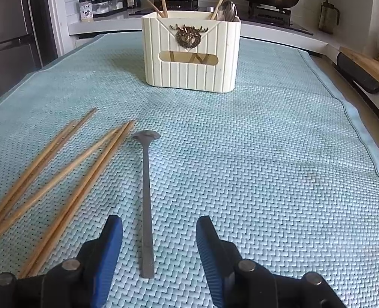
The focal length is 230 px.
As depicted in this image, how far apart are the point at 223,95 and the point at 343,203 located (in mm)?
255

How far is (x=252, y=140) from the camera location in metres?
0.290

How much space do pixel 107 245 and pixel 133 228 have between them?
0.104 metres

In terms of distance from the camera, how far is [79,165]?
239 millimetres

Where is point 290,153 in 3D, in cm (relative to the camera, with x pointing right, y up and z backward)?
(12.9, 0.1, -27.5)

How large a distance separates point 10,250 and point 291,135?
360mm

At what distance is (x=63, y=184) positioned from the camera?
216 millimetres

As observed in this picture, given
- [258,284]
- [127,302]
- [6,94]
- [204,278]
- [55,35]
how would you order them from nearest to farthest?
[258,284] → [127,302] → [204,278] → [6,94] → [55,35]

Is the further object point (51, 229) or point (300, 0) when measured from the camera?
point (300, 0)

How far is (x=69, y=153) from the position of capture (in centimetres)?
25.5

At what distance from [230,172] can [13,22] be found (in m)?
1.150

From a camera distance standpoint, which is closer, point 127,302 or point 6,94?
point 127,302

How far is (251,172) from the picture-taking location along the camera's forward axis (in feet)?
0.805

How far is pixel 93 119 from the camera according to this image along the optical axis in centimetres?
31.2

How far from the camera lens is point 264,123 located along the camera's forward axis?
1.042 ft

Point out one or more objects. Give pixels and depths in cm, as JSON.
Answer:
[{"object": "cream ribbed utensil holder", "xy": [192, 58], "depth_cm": 35.2}, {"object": "spoon", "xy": [147, 197], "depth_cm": 20.8}, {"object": "dark metal ornament", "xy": [192, 35], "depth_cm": 32.3}]

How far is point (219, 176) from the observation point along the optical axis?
239 millimetres

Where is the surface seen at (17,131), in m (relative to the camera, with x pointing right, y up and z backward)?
(-0.267, 0.038, -0.287)
